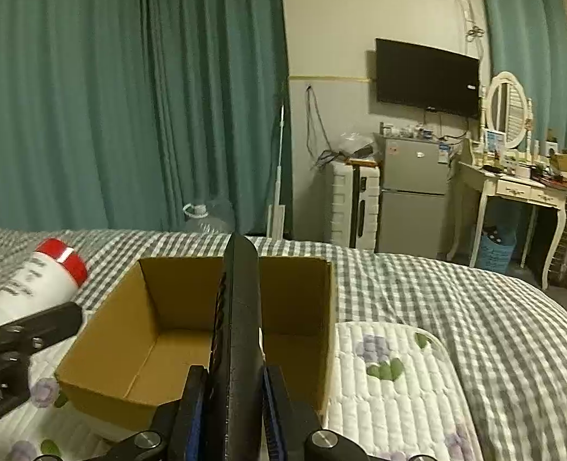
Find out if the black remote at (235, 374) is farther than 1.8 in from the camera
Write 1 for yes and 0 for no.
1
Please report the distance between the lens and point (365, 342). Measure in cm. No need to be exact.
about 38 cm
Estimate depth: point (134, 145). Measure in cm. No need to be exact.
about 190 cm
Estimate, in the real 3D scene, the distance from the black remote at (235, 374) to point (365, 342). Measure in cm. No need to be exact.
about 32 cm
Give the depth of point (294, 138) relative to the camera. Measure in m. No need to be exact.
about 2.19 m
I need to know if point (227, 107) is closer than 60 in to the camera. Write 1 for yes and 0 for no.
0
